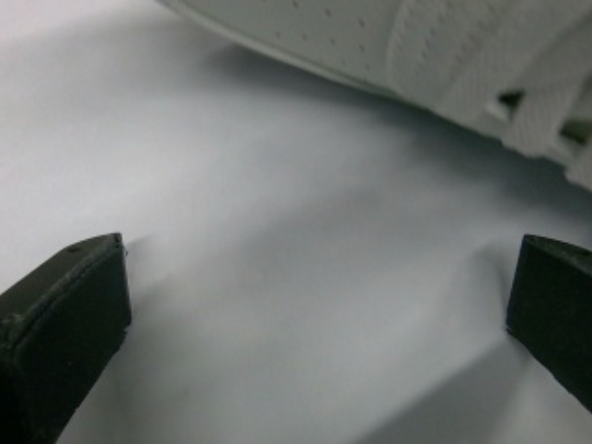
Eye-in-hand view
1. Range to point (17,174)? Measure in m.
0.121 m
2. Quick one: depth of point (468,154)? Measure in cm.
12.6 cm
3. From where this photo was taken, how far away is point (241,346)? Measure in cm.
10.0 cm
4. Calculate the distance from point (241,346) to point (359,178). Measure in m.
0.059 m
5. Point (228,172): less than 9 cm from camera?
no
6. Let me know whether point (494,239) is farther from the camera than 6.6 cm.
yes
